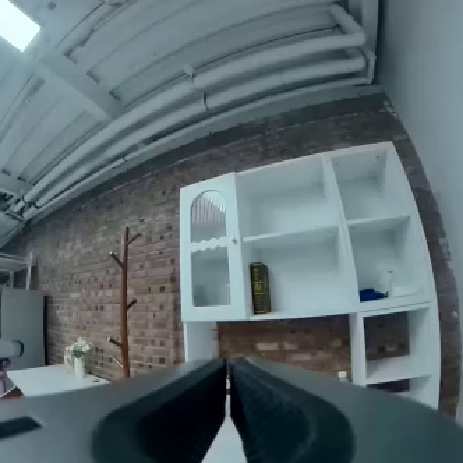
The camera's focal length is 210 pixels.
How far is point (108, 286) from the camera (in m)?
1.58
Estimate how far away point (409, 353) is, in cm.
73.0
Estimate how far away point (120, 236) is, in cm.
162.0
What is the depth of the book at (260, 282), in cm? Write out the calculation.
Physical size ≈ 22.2 cm
Edge pixels: (259, 262), (262, 313)
Size in pixels = √((262 - 259)² + (313 - 262)²) = 51 px
Depth = focal length × physical size / size in pixels = 210 × 22.2 / 51 = 91.4 cm
